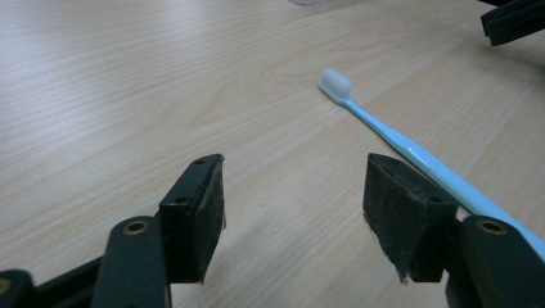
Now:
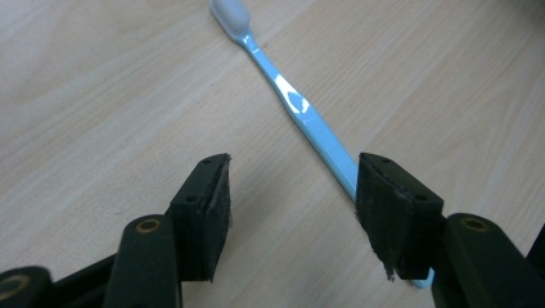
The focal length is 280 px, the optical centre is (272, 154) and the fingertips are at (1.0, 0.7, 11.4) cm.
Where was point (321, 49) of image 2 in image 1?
[404, 111]
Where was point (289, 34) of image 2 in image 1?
[379, 102]
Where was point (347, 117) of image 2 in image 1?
[442, 153]
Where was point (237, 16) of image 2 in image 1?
[344, 84]
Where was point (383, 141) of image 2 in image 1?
[481, 172]
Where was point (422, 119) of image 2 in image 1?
[510, 162]
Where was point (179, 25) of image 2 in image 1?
[298, 93]
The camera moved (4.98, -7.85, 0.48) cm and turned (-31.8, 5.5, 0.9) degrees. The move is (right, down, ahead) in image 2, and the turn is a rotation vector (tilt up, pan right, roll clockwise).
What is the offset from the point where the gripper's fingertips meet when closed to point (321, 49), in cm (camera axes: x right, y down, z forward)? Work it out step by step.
In image 1: (404, 111)
Lens distortion: small
Corrected for the turn = (404, 111) rotated by (31.8, -5.5, -0.9) degrees = (403, -81)
Parallax in y = -81 - 49 = -130 px
Pixels from centre = -81 - 154 = -235 px
Depth = (focal length * move down - pixels from centre * move ahead) / parallax = (280 * (-7.85) - (-235) * 0.48) / (-130) = (-2198 - (-112.8)) / (-130) = -2085.2 / (-130) = 16.0 cm
Right of the camera = (x - centre x) * depth / focal length = (321 - 272) * 16.0 / 280 = 2.8 cm
Down from the camera = (y - centre y) * depth / focal length = (49 - 154) * 16.0 / 280 = -6.0 cm
From the fingertips = (right, down, depth) - fingertips = (2.8, -6.0, 16.0) - (1.0, 0.7, 11.4) = (1.8, -6.7, 4.6) cm
Is that point where the fingertips would close? no
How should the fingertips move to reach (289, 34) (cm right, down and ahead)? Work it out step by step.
In image 1: (379, 102)
Lens distortion: small
Corrected for the turn = (379, 102) rotated by (31.8, -5.5, -0.9) degrees = (375, -97)
Parallax in y = -97 - 34 = -131 px
Pixels from centre = -97 - 154 = -251 px
Depth = (focal length * move down - pixels from centre * move ahead) / parallax = (280 * (-7.85) - (-251) * 0.48) / (-131) = (-2198 - (-120.48)) / (-131) = -2077.52 / (-131) = 15.9 cm
Right of the camera = (x - centre x) * depth / focal length = (289 - 272) * 15.9 / 280 = 1.0 cm
Down from the camera = (y - centre y) * depth / focal length = (34 - 154) * 15.9 / 280 = -6.8 cm
From the fingertips = (right, down, depth) - fingertips = (1.0, -6.8, 15.9) - (1.0, 0.7, 11.4) = (0.0, -7.5, 4.5) cm
Is that point where the fingertips would close? no
